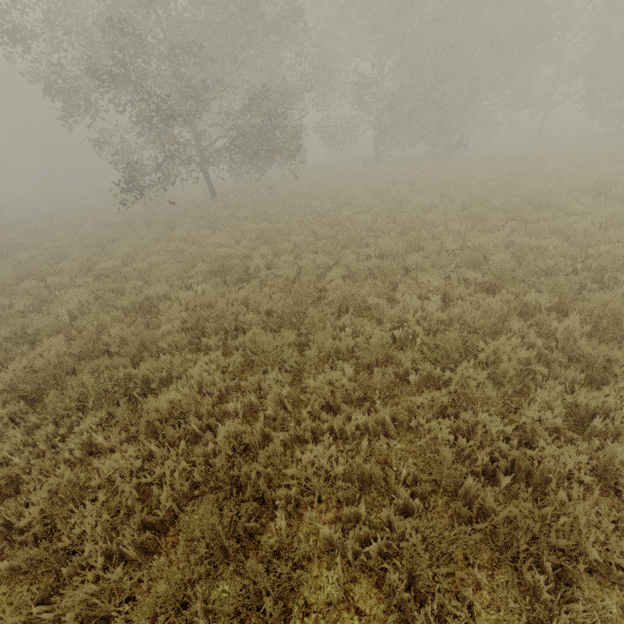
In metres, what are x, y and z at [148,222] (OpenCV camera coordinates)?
(-8.80, -4.81, 16.81)

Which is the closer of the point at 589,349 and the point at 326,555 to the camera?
the point at 326,555

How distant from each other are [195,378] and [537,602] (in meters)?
4.43

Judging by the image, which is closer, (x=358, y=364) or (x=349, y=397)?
(x=349, y=397)

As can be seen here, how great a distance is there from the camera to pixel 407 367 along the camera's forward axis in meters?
4.66

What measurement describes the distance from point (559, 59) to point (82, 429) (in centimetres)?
3040

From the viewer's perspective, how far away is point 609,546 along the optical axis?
241 centimetres

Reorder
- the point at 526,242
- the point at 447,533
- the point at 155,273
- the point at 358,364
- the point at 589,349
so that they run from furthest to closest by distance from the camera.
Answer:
1. the point at 155,273
2. the point at 526,242
3. the point at 358,364
4. the point at 589,349
5. the point at 447,533

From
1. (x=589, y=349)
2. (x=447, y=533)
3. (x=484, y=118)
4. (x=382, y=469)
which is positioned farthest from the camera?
(x=484, y=118)

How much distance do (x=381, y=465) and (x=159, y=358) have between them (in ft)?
13.2

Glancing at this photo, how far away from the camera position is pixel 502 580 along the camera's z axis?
2582 mm

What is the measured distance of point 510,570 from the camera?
2629 mm

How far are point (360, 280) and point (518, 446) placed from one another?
16.0 ft

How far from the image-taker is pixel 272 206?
16047 mm

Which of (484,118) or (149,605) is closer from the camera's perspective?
(149,605)

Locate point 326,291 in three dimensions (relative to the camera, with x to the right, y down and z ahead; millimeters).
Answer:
(340, -504, 7496)

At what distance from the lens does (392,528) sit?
2889 mm

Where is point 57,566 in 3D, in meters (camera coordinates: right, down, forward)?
(-2.49, 2.49, 3.05)

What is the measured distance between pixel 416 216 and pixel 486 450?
935cm

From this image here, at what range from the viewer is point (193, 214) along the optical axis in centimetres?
1645

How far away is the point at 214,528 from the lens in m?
2.79

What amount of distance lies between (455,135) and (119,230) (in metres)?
21.5
